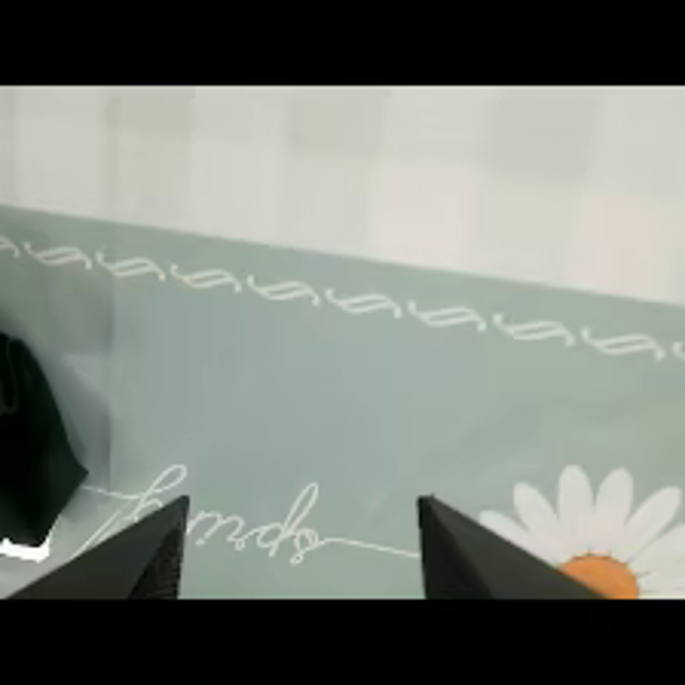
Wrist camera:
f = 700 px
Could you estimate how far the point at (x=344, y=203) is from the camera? It's roughly 299 mm from the lens.
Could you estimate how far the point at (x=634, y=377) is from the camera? That's 299 mm.
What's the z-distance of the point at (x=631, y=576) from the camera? Approximately 325 mm.
